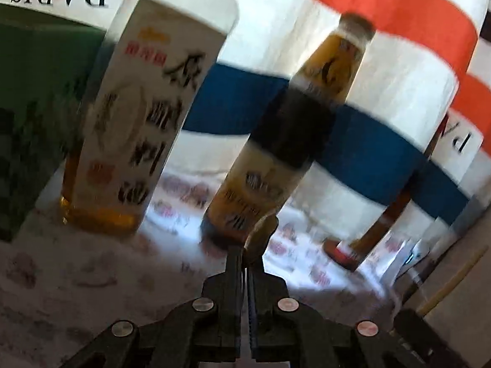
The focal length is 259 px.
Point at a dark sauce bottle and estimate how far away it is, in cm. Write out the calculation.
Location: (284, 141)
Edge pixels: (263, 114), (320, 150)
Apparent span = √((320 - 263)² + (150 - 114)²) = 67 px
Real span ≈ 5.7 cm
Distance from the camera = focal length · real span / apparent span = 259 · 5.7 / 67 = 22.0 cm
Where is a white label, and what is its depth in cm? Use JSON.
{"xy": [141, 124], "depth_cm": 14.2}
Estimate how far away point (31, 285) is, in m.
0.151
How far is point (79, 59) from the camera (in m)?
0.134
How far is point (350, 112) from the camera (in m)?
0.203
